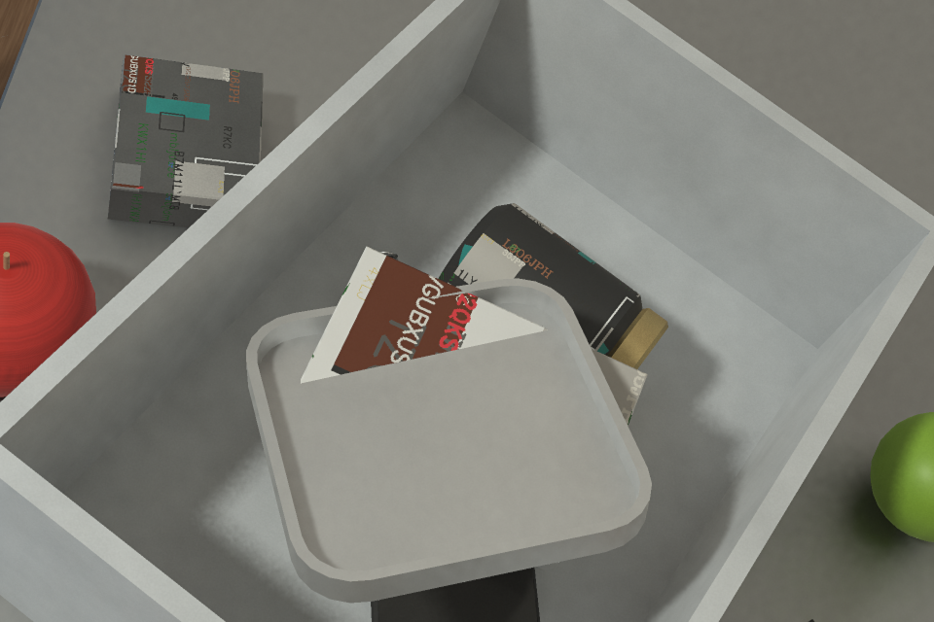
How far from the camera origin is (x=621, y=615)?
69.1 centimetres

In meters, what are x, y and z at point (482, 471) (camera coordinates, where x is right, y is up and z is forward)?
(0.006, -0.063, 0.579)

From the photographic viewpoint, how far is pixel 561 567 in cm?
69.6

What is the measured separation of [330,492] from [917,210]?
32.5cm

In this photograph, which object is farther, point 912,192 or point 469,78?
point 912,192

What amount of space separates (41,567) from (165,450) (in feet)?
0.379

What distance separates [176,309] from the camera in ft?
2.034

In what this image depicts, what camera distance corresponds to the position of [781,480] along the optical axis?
24.07 inches

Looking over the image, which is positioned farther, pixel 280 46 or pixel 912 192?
pixel 912 192

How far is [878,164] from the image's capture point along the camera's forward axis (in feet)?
2.917

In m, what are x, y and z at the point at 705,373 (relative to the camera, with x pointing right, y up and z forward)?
(0.124, -0.033, 0.774)

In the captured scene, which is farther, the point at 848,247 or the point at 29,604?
the point at 848,247

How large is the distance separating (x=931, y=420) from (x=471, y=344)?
25.5cm

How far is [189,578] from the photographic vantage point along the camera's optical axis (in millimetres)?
646

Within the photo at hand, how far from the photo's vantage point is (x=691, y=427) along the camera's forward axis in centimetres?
75.5

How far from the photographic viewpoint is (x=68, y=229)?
721 millimetres

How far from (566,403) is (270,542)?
0.509 ft

